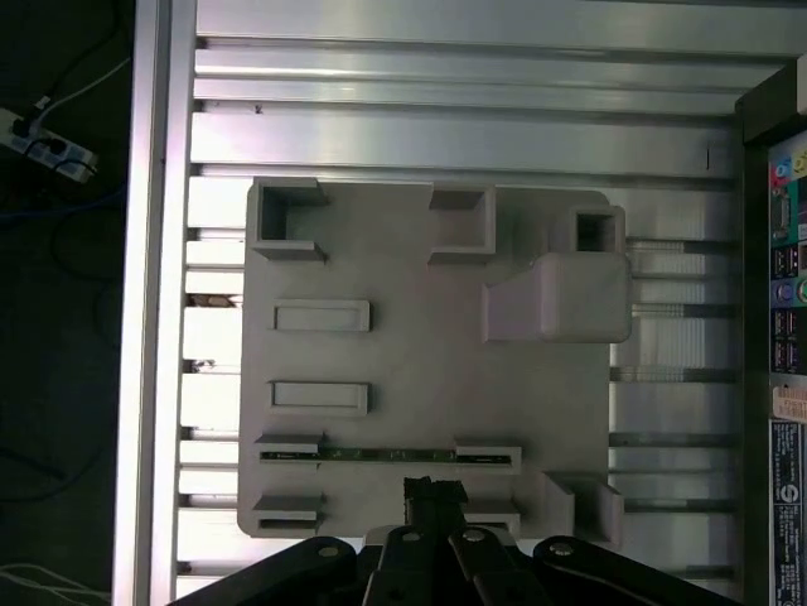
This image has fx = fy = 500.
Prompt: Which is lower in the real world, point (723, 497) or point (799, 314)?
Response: point (723, 497)

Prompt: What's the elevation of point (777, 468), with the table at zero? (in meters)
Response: 0.018 metres

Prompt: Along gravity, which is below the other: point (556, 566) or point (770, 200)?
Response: point (770, 200)

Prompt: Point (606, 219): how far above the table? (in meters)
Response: 0.037 metres

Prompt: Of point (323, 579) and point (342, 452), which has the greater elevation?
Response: point (323, 579)

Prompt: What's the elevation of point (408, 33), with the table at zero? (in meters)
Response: 0.000 metres

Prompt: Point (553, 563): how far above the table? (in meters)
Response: 0.190 metres

